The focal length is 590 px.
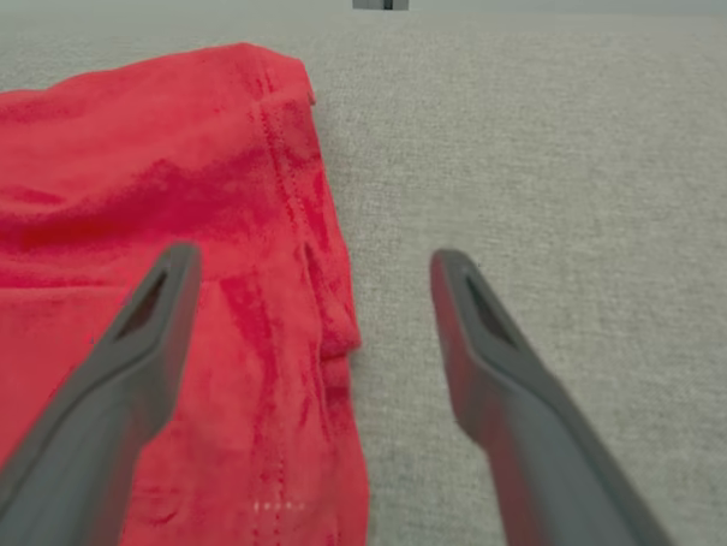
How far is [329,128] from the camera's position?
0.24 m

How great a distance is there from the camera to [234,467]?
13.5 centimetres

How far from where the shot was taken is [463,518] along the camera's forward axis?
0.14 meters

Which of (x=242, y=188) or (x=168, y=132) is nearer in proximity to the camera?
(x=242, y=188)

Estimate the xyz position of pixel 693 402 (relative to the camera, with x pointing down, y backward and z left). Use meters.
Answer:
(0.032, -0.155, -0.083)

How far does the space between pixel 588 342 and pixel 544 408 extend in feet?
0.33

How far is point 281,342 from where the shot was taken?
15.6 cm

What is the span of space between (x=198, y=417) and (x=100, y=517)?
7.8 centimetres

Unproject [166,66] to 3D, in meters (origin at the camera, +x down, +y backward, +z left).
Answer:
(-0.092, -0.249, 0.088)

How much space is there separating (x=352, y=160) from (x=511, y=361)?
0.507 feet

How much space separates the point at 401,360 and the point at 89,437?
106 millimetres

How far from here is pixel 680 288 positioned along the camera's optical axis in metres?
0.18

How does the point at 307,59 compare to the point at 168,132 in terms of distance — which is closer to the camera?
the point at 168,132

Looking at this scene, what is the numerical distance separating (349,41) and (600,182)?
165mm

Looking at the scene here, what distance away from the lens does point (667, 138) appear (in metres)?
0.23

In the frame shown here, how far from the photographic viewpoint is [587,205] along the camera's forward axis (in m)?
0.21

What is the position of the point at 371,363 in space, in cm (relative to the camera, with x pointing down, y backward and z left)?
(2.5, -16.4, -0.2)

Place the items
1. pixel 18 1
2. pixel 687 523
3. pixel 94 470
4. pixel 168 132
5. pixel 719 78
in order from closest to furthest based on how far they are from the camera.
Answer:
pixel 94 470 < pixel 687 523 < pixel 168 132 < pixel 719 78 < pixel 18 1

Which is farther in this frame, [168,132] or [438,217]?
[168,132]

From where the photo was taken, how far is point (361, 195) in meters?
0.21

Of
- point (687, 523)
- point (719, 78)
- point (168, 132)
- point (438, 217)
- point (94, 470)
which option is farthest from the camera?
point (719, 78)

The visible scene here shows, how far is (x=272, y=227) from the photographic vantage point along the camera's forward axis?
186 millimetres

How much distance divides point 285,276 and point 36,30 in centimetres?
29.5
